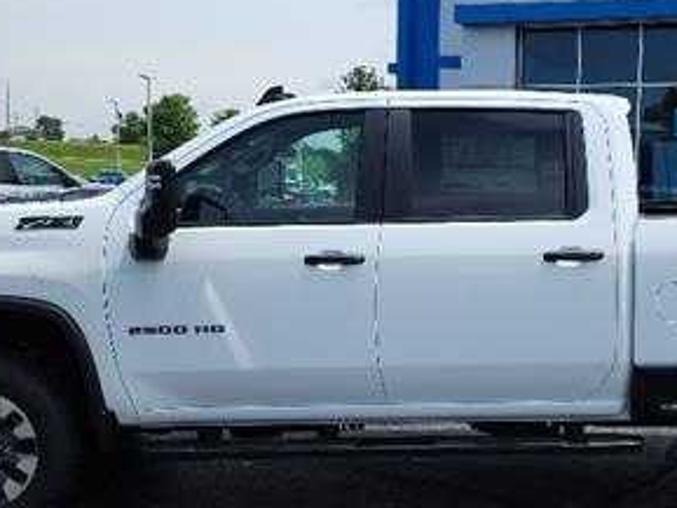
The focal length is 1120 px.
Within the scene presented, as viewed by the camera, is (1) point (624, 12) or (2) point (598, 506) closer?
(2) point (598, 506)

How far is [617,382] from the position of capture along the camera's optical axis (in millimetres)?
4781

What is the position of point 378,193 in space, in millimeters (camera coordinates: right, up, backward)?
(179, 269, -4944)

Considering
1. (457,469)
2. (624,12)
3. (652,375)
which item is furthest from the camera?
(624,12)

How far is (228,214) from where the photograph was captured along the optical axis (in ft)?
16.4

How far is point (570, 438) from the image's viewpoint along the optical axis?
488cm

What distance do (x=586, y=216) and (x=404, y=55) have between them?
802 inches

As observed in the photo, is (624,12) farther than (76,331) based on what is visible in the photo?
Yes

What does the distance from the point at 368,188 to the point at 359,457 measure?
1184mm

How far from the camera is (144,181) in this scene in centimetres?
504

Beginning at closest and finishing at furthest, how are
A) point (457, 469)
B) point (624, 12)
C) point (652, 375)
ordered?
point (652, 375), point (457, 469), point (624, 12)

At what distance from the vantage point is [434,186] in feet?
16.2

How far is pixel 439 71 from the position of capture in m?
24.7

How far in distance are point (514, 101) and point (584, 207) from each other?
60 cm

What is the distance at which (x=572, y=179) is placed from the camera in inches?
193

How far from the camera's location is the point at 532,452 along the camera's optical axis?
15.8 ft

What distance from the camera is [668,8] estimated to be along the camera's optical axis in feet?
63.5

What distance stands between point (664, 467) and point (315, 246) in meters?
2.64

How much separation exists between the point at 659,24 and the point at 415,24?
624 centimetres

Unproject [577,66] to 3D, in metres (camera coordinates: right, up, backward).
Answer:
(4.53, 3.56, -20.90)

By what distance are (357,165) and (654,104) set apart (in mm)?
16510

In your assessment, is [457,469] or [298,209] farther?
[457,469]

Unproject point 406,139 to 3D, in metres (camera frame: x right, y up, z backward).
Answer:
(0.31, 0.51, -5.00)
